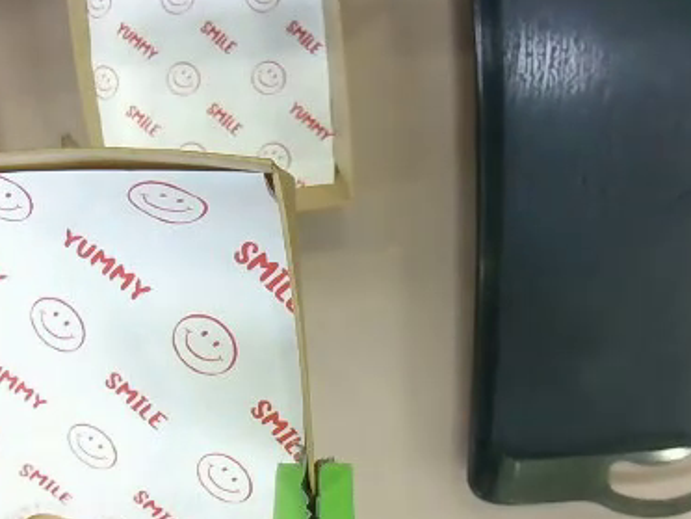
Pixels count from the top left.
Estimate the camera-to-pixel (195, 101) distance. About 35.1 centimeters from the camera.
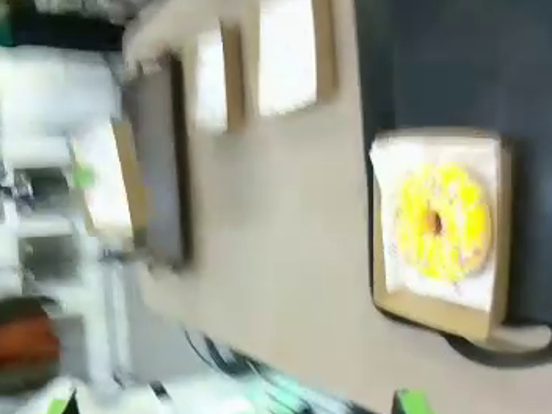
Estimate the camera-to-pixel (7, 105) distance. About 397.3 centimeters from the camera.
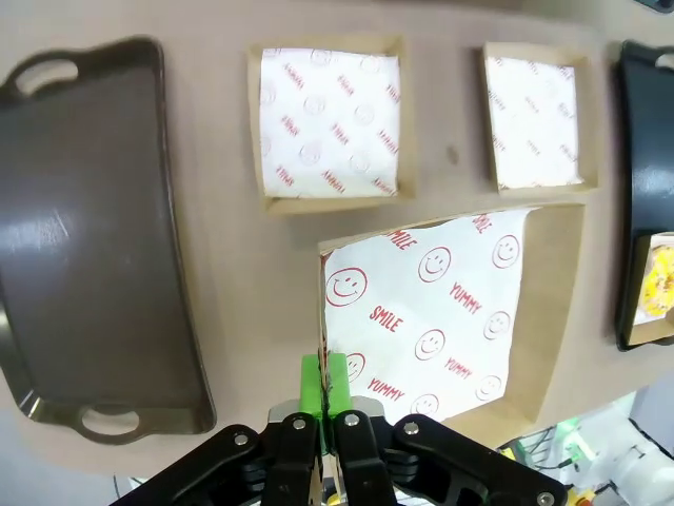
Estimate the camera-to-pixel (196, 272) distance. About 34.1 centimeters from the camera.
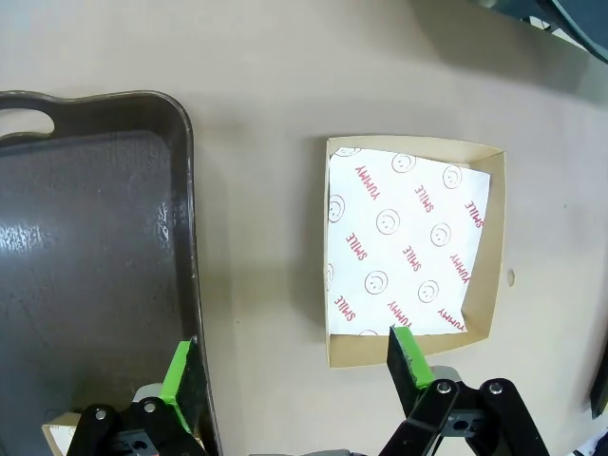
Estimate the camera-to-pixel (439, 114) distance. About 22.8 centimeters from the camera.
